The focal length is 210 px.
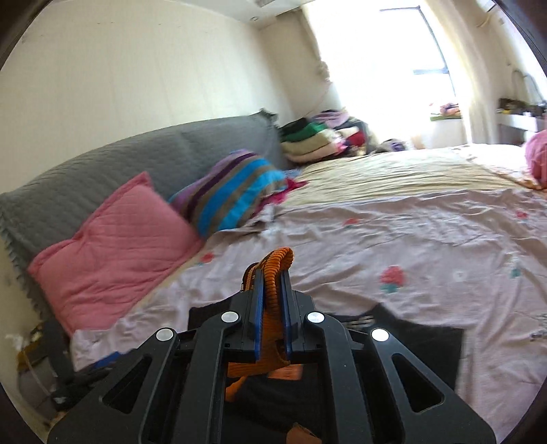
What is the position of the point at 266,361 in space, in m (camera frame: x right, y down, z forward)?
(-0.003, 0.071, 0.092)

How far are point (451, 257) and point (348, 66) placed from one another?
2662 mm

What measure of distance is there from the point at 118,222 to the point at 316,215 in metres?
0.720

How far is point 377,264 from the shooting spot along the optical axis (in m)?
0.400

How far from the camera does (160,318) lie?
1.392 ft

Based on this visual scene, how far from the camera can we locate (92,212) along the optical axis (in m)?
0.611

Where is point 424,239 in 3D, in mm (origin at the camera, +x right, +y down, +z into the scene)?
(355, 36, 392)

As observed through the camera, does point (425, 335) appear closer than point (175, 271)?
Yes

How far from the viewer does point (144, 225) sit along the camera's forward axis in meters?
0.685

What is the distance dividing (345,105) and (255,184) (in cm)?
210.9

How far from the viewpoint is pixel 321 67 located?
203.1 cm

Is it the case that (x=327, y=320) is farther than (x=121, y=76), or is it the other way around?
(x=121, y=76)

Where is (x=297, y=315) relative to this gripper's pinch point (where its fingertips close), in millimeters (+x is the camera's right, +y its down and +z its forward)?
(9, 0, -51)

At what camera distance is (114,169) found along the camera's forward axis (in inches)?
28.00

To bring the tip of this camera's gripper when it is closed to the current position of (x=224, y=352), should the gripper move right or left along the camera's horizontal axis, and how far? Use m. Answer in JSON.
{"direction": "left", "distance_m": 0.017}

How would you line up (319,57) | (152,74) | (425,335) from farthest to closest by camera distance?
1. (319,57)
2. (152,74)
3. (425,335)

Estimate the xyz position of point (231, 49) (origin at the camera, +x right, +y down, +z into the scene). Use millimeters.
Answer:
(-433, -1905, 1657)

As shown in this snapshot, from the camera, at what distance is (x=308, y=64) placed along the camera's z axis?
83.44 inches

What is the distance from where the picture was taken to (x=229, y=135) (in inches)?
52.22

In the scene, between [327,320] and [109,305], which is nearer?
[327,320]

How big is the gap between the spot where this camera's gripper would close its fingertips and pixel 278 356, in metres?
0.048

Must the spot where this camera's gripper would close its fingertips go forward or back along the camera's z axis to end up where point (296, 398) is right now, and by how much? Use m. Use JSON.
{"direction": "forward", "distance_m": 0.070}

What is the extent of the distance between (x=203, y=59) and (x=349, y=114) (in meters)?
1.802

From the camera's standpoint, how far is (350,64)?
190.2 cm

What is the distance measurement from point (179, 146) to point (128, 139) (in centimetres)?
29.9

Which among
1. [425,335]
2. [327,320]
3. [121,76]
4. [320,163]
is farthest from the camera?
[320,163]

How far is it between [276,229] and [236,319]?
62.9 cm
